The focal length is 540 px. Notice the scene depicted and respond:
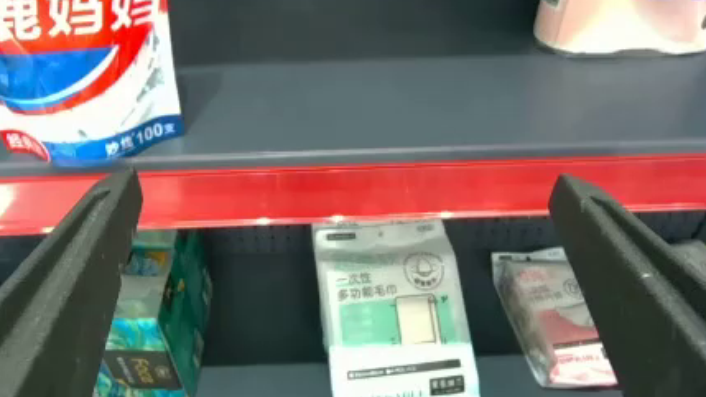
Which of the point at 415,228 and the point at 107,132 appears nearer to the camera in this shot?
the point at 107,132

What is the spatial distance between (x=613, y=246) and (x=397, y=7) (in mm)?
499

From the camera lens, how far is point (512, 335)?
0.758 metres

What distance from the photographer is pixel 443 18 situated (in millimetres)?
540

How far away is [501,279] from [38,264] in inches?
30.45

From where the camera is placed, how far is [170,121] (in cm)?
37.8

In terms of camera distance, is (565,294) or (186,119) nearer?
(186,119)

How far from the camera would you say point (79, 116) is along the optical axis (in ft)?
1.128

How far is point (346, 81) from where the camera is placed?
0.444 metres

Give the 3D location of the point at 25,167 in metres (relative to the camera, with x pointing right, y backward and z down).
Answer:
(-0.227, -0.358, -0.022)

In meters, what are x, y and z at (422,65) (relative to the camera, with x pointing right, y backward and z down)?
(0.057, -0.464, -0.112)

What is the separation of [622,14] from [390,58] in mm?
184

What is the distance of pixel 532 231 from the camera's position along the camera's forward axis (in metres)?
0.867

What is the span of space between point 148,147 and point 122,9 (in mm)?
96

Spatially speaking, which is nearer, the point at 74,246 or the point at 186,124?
the point at 74,246

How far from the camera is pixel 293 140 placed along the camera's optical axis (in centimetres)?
37.6

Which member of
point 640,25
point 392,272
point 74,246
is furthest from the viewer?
point 392,272

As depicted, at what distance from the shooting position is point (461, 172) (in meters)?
0.366

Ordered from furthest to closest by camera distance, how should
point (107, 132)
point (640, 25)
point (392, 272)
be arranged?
point (392, 272) → point (640, 25) → point (107, 132)

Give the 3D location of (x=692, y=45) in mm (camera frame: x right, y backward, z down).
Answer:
(275, -469, -125)

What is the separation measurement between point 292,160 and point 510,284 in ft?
1.711

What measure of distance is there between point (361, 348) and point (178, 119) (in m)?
0.388

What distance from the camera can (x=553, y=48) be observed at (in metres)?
0.481
